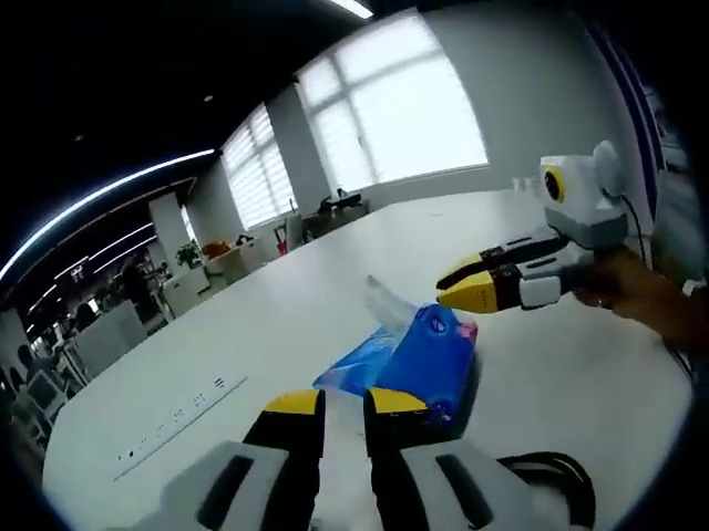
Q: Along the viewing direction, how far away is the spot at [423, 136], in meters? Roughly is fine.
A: The camera is 1.78 meters from the spot at [423, 136].
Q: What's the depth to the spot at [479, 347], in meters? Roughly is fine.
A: Looks like 0.22 meters.
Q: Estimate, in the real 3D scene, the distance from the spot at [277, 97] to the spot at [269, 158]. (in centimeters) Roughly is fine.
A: I'd say 98 centimeters.
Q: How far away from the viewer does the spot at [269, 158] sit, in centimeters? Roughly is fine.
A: The spot at [269, 158] sits about 307 centimeters away.
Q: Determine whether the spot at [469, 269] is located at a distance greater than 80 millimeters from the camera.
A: Yes
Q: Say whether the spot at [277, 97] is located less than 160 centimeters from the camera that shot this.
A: No
